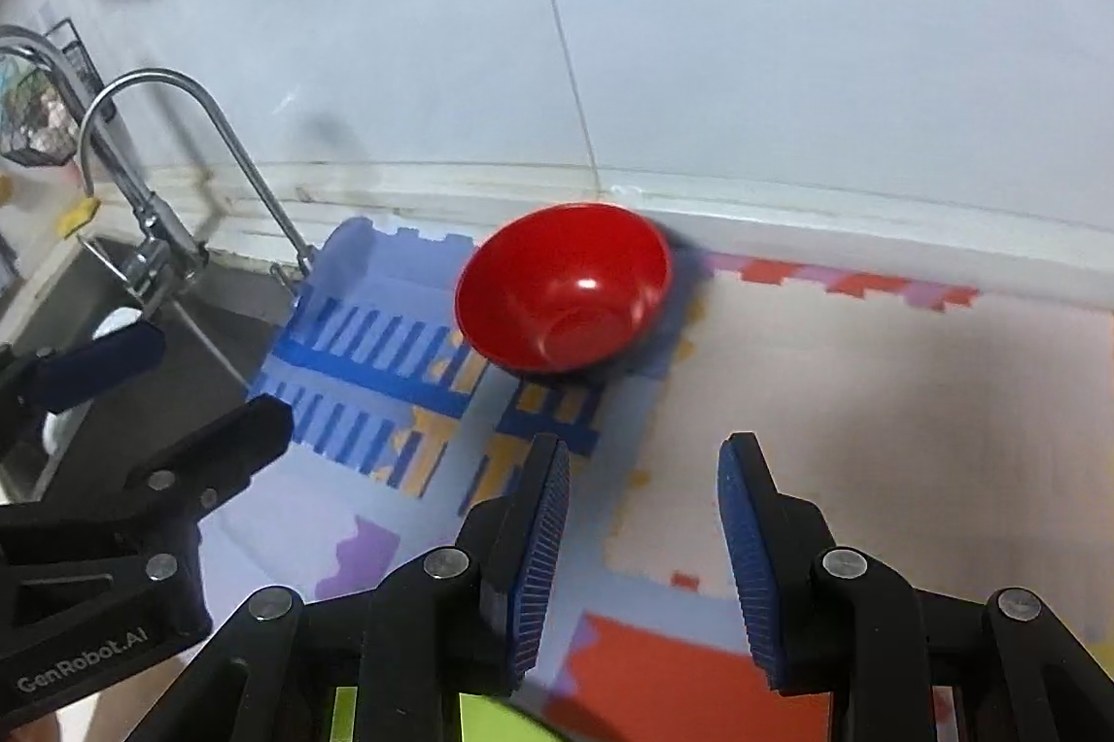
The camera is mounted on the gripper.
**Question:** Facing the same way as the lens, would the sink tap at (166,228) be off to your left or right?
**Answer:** left

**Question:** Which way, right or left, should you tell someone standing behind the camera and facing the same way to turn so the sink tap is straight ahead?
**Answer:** left

